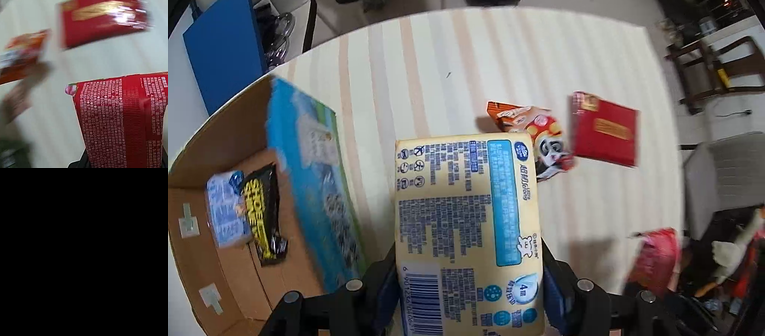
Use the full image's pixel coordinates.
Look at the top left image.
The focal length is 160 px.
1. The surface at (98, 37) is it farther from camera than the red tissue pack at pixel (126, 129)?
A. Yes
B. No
A
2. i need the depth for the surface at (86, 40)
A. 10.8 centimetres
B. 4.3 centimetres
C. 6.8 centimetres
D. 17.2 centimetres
D
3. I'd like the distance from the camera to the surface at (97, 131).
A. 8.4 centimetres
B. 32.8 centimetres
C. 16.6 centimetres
A
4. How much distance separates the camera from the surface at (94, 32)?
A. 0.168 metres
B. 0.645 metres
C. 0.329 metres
A
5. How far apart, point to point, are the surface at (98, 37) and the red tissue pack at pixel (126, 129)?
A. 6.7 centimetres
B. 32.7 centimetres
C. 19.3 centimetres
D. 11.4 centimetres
D
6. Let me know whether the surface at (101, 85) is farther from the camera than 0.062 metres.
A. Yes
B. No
A
